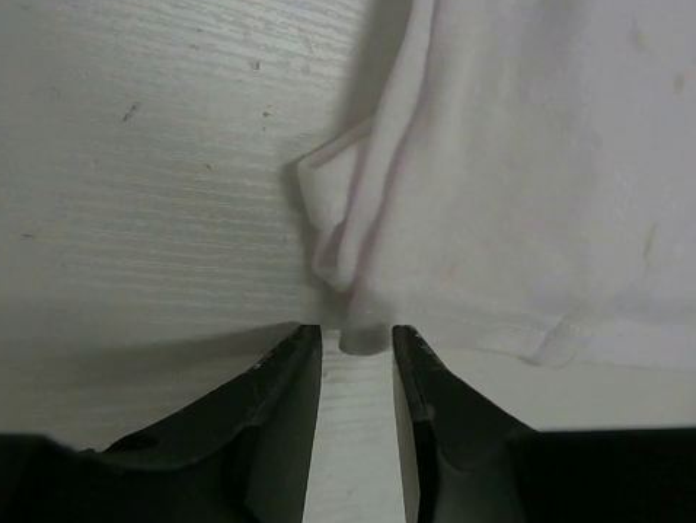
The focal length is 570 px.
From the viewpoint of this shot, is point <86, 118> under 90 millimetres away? no
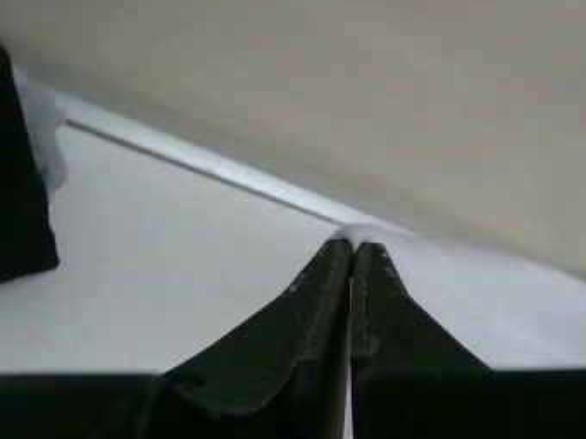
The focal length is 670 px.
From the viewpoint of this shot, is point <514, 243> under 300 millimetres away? no
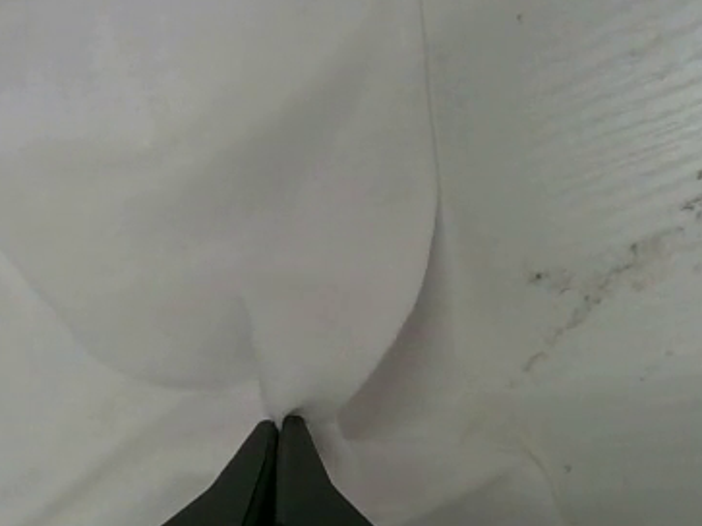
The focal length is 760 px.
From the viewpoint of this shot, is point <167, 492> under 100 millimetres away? no
